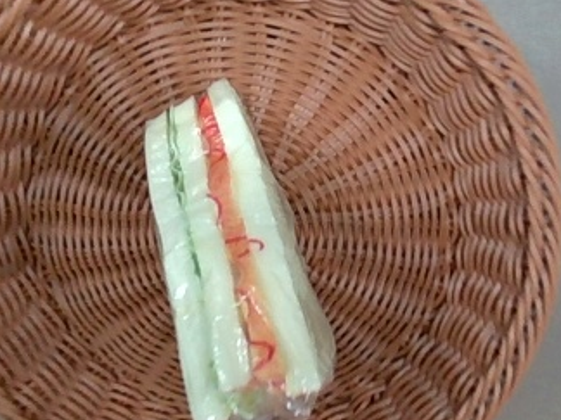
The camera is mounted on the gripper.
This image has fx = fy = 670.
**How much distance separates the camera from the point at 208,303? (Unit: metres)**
0.252 m.

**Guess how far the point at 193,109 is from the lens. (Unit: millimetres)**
303 mm.

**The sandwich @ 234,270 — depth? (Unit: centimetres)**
25.7 cm.

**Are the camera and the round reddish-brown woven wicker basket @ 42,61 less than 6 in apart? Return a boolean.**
False

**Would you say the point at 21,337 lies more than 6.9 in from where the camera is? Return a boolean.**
True

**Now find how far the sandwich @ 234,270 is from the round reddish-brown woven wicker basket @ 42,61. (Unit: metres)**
0.142 m.

